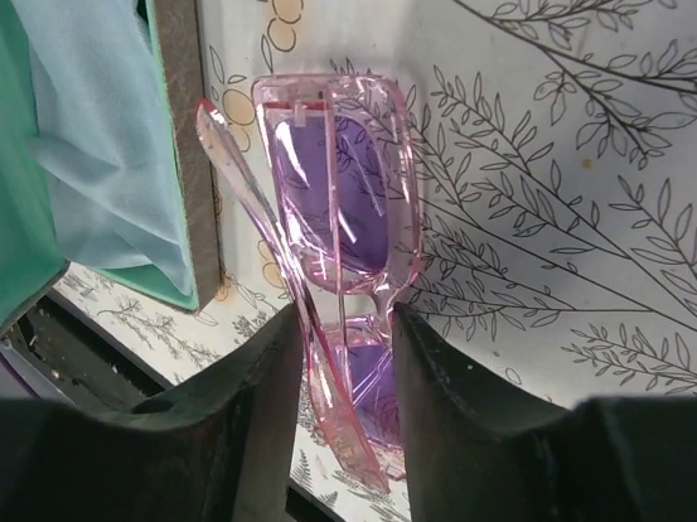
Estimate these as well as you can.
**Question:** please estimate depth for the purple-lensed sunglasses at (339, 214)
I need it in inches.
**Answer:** 5.5 in from the camera.

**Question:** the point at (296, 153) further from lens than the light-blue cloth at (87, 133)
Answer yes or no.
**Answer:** No

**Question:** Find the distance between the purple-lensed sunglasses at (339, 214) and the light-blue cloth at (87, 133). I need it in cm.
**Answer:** I get 9.4 cm.

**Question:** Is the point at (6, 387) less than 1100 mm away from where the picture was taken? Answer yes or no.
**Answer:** Yes

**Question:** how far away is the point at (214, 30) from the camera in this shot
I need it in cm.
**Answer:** It's 13.6 cm away.

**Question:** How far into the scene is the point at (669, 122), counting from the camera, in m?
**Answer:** Maybe 0.089 m.

